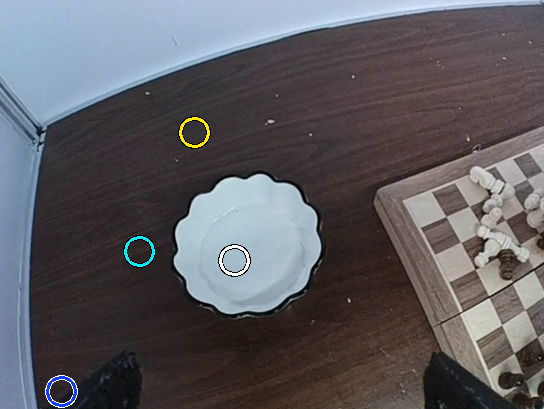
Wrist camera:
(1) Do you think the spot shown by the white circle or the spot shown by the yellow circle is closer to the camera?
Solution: the spot shown by the white circle
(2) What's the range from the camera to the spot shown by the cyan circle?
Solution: 35.7 cm
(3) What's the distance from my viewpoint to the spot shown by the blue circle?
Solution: 28.6 cm
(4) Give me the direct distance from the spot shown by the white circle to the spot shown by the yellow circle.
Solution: 19.1 cm
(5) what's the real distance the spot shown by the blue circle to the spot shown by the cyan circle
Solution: 18.8 cm
